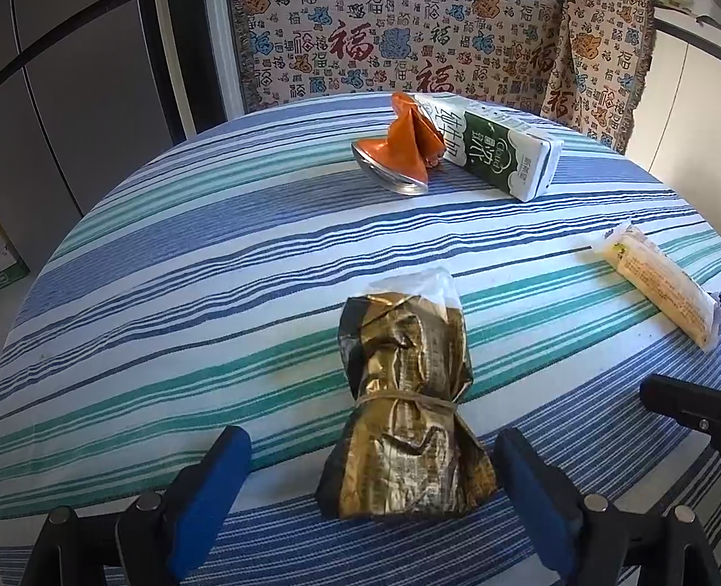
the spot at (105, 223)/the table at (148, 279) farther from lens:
The spot at (105, 223)
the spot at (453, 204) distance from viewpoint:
217mm
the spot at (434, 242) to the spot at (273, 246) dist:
88mm
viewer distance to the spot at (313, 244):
188mm
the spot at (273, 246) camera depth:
187mm
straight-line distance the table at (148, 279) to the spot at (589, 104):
1169mm
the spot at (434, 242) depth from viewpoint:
188mm
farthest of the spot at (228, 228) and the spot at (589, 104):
The spot at (589, 104)
